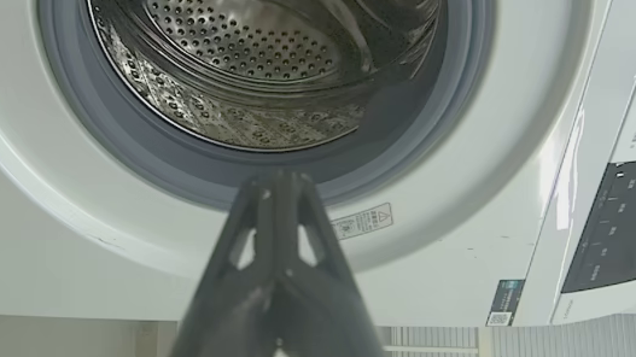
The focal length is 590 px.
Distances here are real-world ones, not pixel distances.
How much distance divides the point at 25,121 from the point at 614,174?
1.658 feet

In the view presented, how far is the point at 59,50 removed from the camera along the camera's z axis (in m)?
0.454

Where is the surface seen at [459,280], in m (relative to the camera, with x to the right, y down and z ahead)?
(0.133, 0.097, 0.580)

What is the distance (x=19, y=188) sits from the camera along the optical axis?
0.511 m

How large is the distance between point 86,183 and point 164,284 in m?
0.126

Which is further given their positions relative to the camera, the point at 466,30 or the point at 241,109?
the point at 241,109

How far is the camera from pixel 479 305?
601 mm

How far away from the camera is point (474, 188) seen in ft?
1.749

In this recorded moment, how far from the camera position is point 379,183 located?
1.761 ft

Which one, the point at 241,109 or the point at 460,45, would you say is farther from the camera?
the point at 241,109

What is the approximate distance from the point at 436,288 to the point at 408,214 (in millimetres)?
87

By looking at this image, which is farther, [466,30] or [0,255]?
[0,255]

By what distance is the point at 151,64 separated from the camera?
1.721ft

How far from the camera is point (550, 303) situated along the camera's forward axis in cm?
61.0

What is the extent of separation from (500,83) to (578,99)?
6.1 centimetres

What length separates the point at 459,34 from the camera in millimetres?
456

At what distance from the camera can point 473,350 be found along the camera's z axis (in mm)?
1928

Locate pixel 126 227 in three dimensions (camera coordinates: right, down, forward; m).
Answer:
(-0.184, 0.047, 0.558)

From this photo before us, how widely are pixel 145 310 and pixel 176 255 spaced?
75mm

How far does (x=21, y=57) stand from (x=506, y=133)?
1.308ft

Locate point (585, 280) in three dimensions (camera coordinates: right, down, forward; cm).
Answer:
(26.0, 10.0, 59.9)
